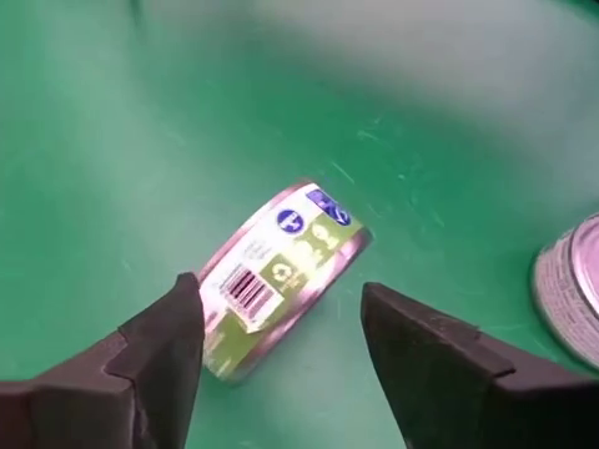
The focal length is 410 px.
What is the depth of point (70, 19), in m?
0.294
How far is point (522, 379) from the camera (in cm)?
5.6
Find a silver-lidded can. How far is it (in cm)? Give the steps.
Position in the image: (589, 267)
Opposite edges: (588, 218), (588, 363)
Span in the image = 363 - 218 = 145 px
True span ≈ 7.4 cm
Distance = focal length * true span / span in the image = 410 * 7.4 / 145 = 20.9 cm
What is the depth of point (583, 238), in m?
0.205
